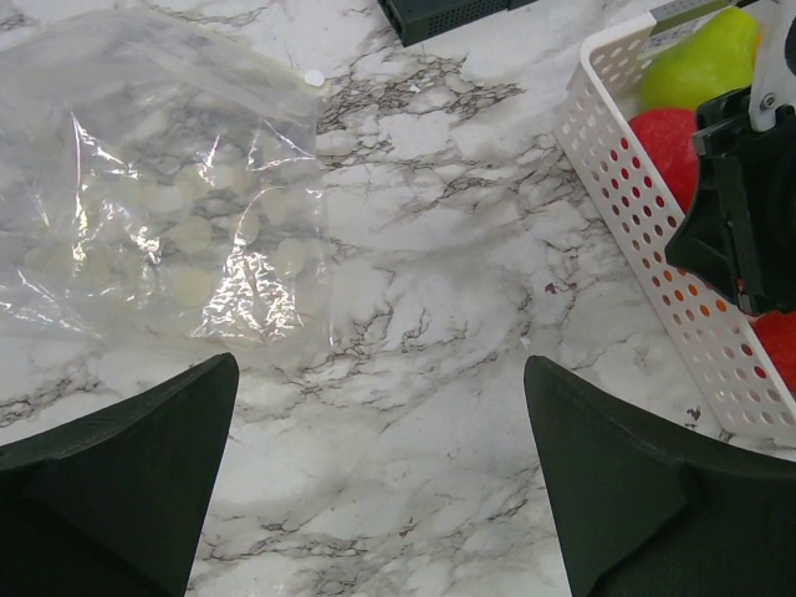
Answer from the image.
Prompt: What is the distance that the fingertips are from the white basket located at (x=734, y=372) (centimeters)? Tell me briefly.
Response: My estimate: 27.3 cm.

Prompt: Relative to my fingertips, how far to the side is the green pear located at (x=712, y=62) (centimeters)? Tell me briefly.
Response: For the green pear located at (x=712, y=62): 22.1 cm right.

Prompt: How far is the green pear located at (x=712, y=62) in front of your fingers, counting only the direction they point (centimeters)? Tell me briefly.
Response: 26.0 cm.

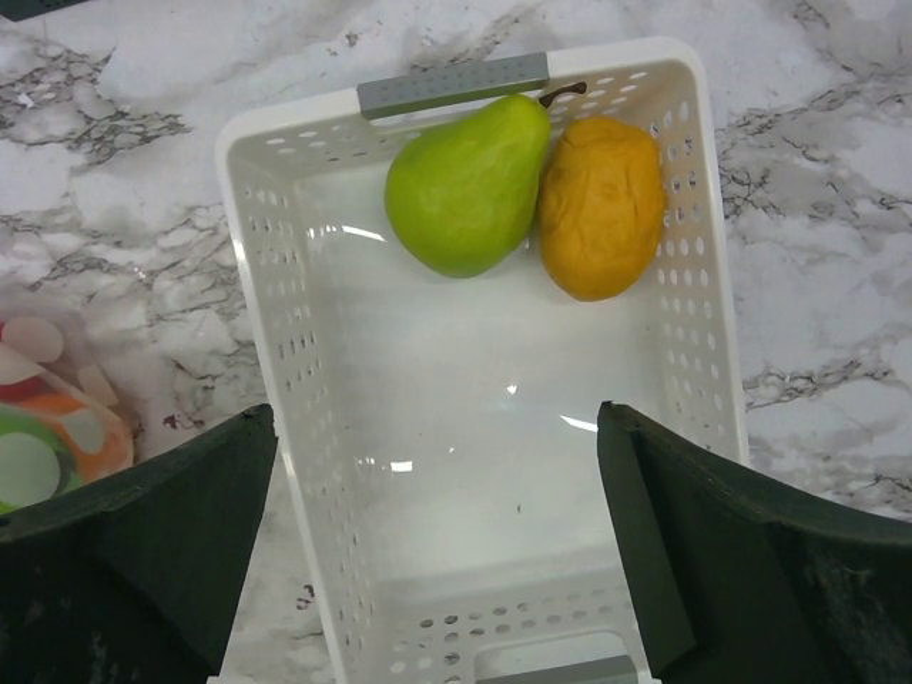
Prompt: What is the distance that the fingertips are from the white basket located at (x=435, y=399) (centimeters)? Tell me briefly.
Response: My estimate: 18.3 cm.

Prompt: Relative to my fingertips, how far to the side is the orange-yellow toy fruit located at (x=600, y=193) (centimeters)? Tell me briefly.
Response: For the orange-yellow toy fruit located at (x=600, y=193): 7.2 cm right.

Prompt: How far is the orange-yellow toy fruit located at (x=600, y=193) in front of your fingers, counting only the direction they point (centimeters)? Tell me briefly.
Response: 14.0 cm.

